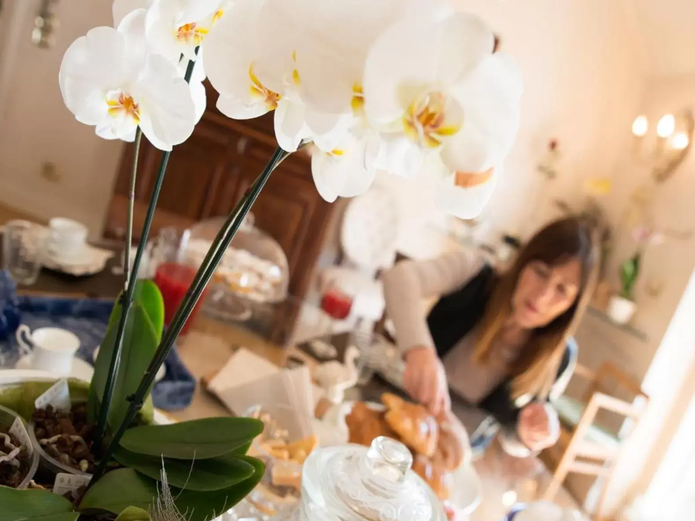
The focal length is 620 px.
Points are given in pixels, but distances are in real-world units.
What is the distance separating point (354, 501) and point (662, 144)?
334 centimetres

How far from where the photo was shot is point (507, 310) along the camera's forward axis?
5.73 feet

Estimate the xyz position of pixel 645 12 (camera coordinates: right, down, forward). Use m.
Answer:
(1.67, -1.39, 3.53)

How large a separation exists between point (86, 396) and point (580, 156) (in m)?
3.97

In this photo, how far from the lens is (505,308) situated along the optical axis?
1.75 m

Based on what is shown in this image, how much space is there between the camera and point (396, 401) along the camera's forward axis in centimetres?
100

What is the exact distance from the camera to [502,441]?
4.42 feet

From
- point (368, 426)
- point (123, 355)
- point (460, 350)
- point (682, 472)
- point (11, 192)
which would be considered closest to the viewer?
point (123, 355)

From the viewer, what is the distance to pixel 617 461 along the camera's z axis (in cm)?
278

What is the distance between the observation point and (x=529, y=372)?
1.73 m

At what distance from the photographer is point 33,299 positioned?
1.07 metres

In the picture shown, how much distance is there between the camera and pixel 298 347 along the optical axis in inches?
54.6

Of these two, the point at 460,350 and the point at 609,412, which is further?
the point at 609,412

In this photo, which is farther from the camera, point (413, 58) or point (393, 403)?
point (393, 403)

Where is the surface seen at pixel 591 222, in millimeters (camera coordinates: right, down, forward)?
(1430, -220, 3672)

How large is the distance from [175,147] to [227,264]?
1850 mm

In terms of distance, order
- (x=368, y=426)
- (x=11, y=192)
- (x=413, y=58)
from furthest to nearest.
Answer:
(x=11, y=192)
(x=368, y=426)
(x=413, y=58)

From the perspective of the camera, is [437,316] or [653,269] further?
[653,269]

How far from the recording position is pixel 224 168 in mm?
3211

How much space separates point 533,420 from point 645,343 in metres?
1.81

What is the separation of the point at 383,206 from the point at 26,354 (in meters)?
3.19

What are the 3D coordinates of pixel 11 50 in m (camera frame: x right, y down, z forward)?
(-1.97, -1.23, 3.56)

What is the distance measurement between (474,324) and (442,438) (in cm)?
86
